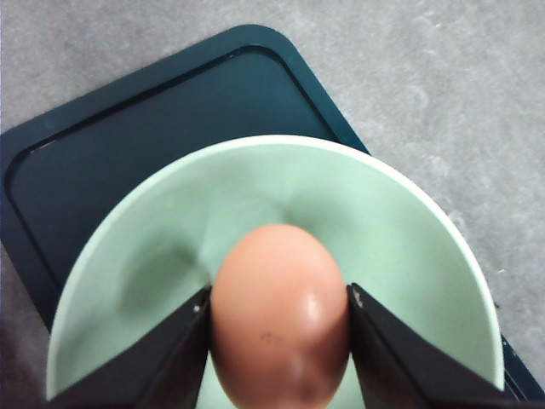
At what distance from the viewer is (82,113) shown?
183 mm

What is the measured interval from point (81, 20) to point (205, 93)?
0.255 feet

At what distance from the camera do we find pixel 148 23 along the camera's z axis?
0.209m

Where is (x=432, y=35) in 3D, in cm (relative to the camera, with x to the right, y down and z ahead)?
(8.9, -10.1, 23.2)

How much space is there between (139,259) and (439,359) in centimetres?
9.9

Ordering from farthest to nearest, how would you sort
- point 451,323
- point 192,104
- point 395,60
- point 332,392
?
1. point 395,60
2. point 192,104
3. point 451,323
4. point 332,392

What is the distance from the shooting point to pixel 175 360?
8.7cm

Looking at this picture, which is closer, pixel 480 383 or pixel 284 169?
pixel 480 383

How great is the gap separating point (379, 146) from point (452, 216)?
0.053m

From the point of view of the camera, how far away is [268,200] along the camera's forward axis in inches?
6.19

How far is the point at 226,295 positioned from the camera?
0.340 feet

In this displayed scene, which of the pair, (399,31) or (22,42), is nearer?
(22,42)

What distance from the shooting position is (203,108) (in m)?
0.196

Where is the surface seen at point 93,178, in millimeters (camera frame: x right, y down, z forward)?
(-88, -12, 179)

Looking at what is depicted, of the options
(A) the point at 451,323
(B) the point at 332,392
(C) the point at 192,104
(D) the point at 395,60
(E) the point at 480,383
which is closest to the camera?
(E) the point at 480,383

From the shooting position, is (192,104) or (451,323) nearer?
(451,323)

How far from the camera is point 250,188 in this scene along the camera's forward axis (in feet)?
0.490

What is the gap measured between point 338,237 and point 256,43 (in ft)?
0.368

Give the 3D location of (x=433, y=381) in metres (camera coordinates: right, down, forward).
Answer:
(0.029, 0.034, 0.075)

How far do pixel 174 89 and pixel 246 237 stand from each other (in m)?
0.115

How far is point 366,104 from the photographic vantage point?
213mm

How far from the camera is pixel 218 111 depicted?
0.197 metres
